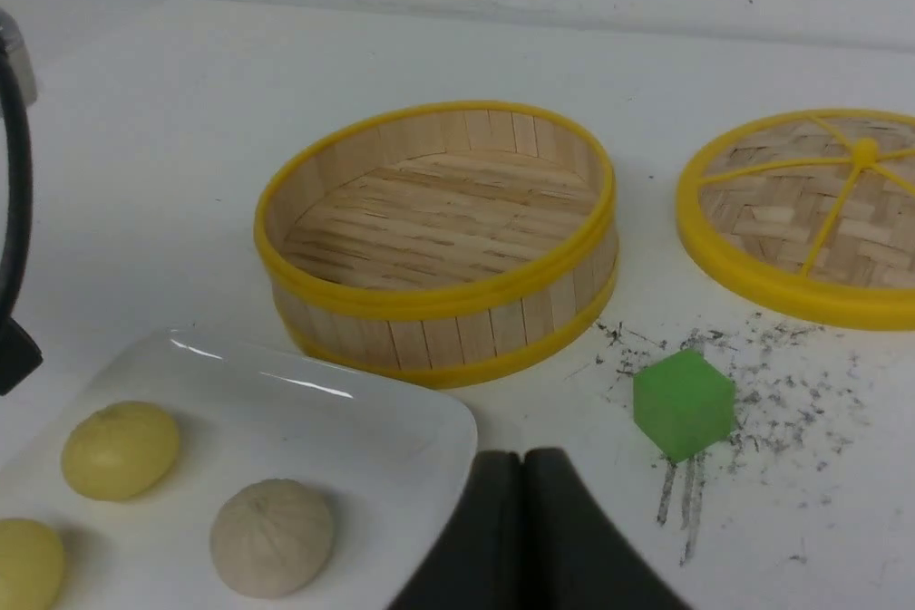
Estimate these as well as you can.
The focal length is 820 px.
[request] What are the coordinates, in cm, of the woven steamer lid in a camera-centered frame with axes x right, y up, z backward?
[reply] (21.9, 4.8, -47.2)
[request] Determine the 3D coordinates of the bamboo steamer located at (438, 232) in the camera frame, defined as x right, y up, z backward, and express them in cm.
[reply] (-3.1, 4.2, -52.2)
